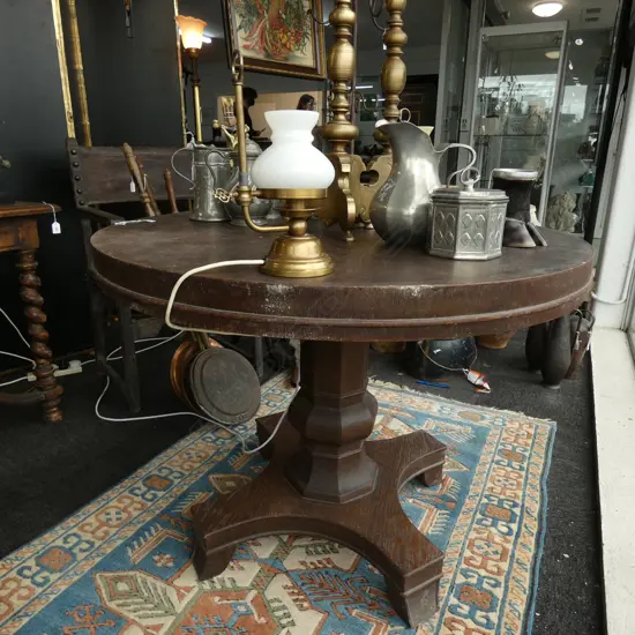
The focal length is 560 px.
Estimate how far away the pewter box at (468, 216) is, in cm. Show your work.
Opposite edges: (477, 171), (477, 260)
Physical span ≈ 15.8 cm
Span in pixels = 260 - 171 = 89 px
Distance from the camera = focal length × physical span / span in pixels = 560 × 15.8 / 89 = 99.4 cm
